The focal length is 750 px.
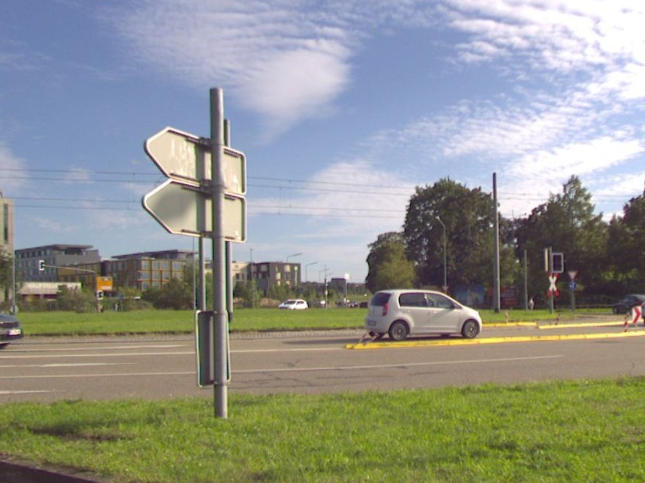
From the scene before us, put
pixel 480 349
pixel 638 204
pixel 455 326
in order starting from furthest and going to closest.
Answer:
pixel 638 204
pixel 455 326
pixel 480 349

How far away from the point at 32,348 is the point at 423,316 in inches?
432

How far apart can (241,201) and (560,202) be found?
227 feet

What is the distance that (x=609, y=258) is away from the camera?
218ft

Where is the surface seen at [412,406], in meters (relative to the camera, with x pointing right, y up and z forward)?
(1.04, -1.84, 8.41)

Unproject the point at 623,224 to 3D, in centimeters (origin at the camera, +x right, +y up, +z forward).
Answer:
(2785, 157, 6713)

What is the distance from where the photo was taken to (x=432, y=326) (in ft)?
70.7

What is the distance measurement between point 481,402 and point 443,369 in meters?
5.41

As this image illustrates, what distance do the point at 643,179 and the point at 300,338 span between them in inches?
2151

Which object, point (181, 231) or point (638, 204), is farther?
point (638, 204)

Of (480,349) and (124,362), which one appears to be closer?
(124,362)

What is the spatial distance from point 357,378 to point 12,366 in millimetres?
7755

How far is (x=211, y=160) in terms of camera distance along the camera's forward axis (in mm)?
7964

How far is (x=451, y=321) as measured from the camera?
2180 centimetres

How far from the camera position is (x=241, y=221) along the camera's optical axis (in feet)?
28.2

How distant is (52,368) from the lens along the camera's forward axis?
15.5m

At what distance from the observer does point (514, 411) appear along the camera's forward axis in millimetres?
7813

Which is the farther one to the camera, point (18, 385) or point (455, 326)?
point (455, 326)

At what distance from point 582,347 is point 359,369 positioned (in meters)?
7.38

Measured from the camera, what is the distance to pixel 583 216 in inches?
2817

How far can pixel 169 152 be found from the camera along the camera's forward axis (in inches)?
293

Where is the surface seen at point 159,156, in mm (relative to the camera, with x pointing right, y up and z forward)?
(-1514, 771, 7300)

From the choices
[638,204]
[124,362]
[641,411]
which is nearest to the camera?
[641,411]
